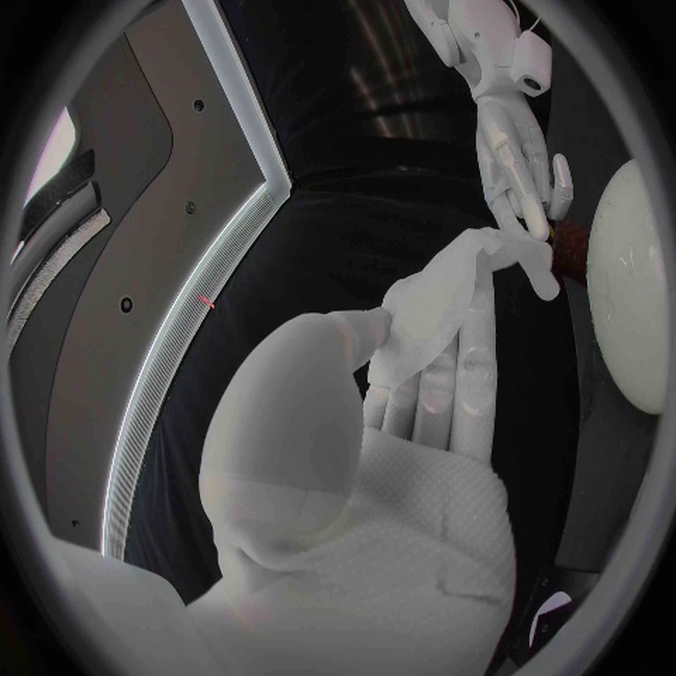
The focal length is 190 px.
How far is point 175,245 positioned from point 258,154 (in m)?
0.77

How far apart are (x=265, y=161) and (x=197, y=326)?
1.06m

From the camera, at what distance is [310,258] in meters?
0.95

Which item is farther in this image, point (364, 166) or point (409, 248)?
point (364, 166)

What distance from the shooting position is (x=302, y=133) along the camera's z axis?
1.04 m

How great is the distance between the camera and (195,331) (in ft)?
3.43

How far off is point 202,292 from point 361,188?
1.16 m

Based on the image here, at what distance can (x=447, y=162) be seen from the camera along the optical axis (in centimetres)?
79.6

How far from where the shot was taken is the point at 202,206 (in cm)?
90.1

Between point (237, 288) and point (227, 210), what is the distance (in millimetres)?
451

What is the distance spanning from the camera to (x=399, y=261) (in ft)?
2.50

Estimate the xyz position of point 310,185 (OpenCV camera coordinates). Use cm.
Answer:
(-23.6, -97.6, 132.0)

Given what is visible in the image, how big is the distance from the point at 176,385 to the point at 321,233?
1.16 m

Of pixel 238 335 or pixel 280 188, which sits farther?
pixel 280 188

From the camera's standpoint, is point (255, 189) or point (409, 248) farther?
point (255, 189)

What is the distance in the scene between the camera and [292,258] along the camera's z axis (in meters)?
1.00

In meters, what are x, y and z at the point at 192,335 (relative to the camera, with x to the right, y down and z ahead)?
(-0.968, -0.018, 1.034)

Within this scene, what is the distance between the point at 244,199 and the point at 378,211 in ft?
3.03

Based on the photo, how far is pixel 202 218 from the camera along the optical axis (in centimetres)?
92.6

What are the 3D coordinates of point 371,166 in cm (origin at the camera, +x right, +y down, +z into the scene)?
(20.1, -90.4, 105.4)

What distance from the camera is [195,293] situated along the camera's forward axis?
1001mm
